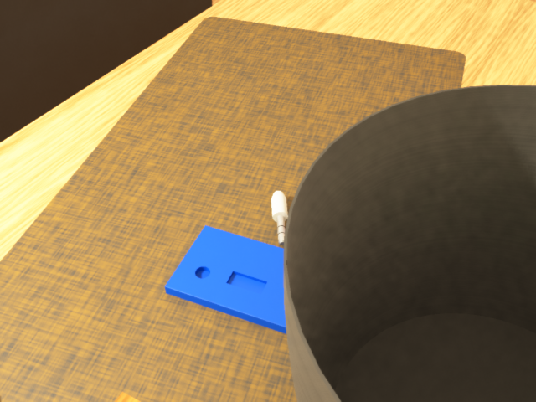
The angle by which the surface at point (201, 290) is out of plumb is 90°.
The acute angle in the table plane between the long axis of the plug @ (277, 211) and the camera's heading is 2°.
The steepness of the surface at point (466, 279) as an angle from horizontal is 76°.
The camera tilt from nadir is 46°.
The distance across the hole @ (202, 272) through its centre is 1.2 cm.
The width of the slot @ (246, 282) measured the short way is 1.3 cm.
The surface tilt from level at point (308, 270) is 84°.
